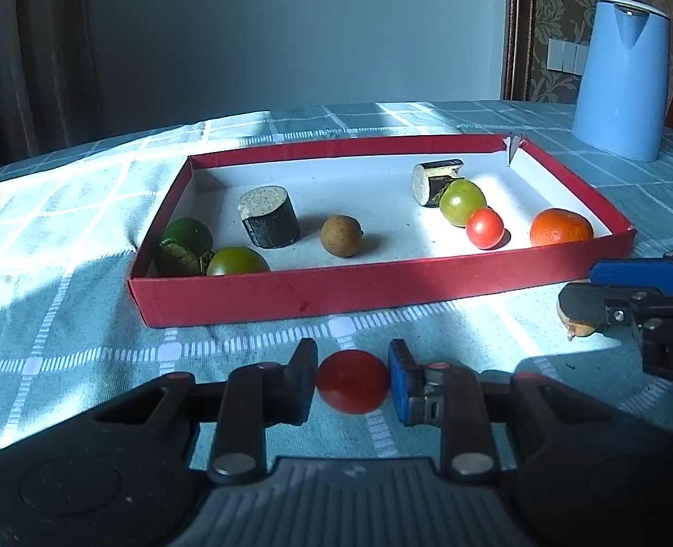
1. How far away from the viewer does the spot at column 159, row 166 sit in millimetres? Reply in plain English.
Somewhere near 407 mm.
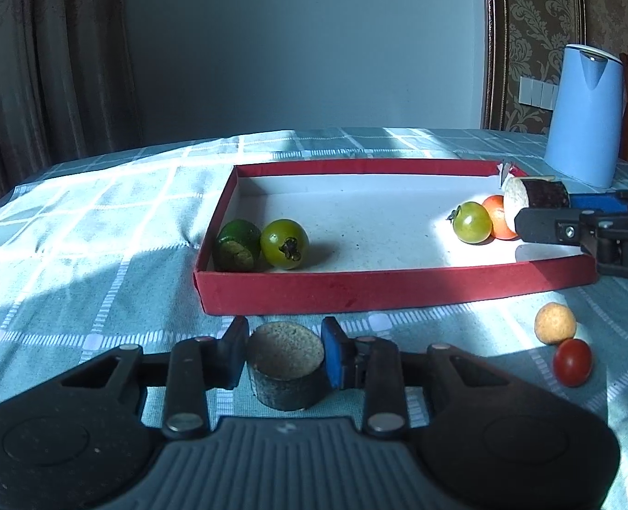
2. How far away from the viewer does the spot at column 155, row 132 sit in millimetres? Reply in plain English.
Somewhere near 1130 mm.
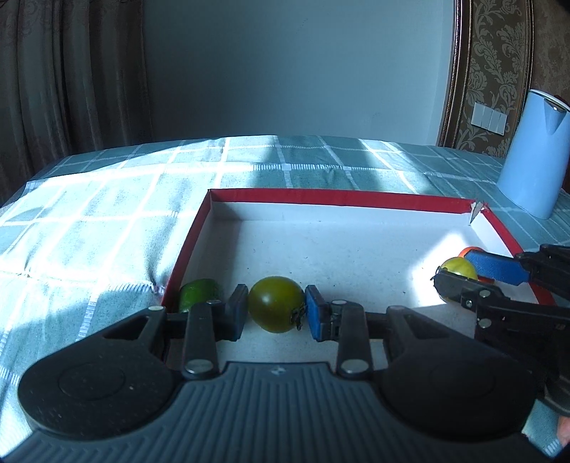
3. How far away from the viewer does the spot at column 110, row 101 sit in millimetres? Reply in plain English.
Somewhere near 807 mm.
